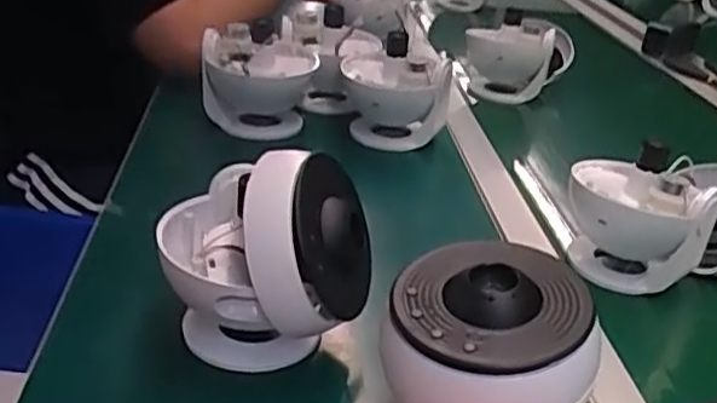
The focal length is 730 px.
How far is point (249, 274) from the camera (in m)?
0.417
